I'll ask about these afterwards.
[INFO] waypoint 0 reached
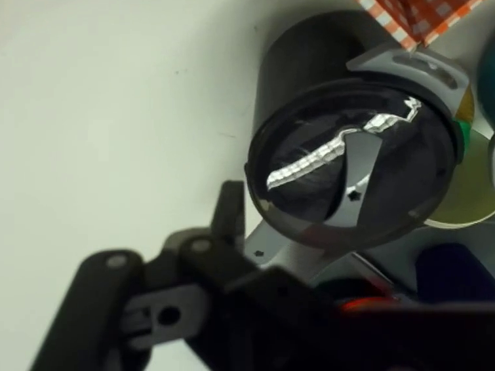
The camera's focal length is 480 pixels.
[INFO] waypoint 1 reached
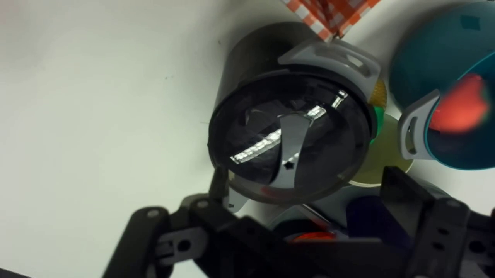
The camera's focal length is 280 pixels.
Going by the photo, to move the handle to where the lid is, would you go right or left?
left
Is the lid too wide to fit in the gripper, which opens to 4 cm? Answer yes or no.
yes
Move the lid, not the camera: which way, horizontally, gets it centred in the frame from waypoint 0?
left
